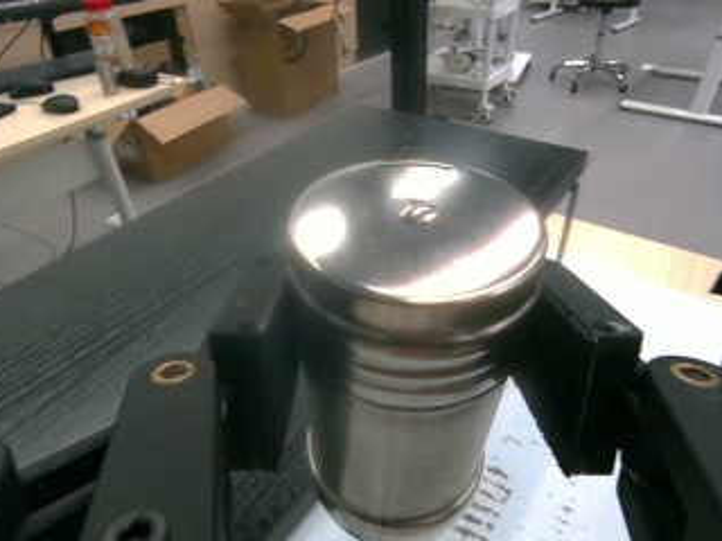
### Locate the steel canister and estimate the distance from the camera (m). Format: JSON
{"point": [416, 339], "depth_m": 0.06}

